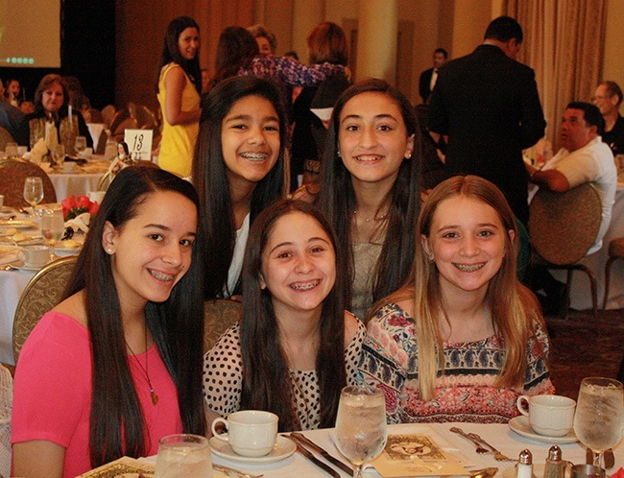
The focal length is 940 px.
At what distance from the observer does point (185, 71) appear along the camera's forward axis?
6.14 m

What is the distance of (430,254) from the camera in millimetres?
2668

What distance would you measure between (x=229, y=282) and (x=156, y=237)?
3.45 feet

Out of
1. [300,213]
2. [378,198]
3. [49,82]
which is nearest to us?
[300,213]

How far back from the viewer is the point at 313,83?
20.7 ft

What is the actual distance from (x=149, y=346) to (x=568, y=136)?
4.61 metres

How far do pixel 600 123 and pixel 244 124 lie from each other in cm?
380

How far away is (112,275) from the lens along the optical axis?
6.91ft

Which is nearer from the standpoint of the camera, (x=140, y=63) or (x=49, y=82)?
(x=49, y=82)

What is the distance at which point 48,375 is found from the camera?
1.90 metres

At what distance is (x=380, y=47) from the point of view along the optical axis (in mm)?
11016

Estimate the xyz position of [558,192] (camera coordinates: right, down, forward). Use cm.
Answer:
(153, -29, 582)

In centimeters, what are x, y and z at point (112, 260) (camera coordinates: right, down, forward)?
(-45, 5, 212)

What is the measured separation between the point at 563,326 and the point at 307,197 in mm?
3534

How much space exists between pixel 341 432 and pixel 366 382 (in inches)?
33.5

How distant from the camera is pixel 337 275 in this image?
8.38 feet

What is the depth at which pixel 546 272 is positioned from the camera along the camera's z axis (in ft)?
21.7

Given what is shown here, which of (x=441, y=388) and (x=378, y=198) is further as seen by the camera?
(x=378, y=198)

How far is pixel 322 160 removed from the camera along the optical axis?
10.6 ft

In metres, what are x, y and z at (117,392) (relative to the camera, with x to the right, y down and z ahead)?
(-0.42, 0.33, 2.00)

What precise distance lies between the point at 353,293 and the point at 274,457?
4.51 feet

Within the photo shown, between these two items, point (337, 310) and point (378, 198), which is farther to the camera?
point (378, 198)

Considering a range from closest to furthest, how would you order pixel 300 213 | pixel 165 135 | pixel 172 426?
pixel 172 426 → pixel 300 213 → pixel 165 135
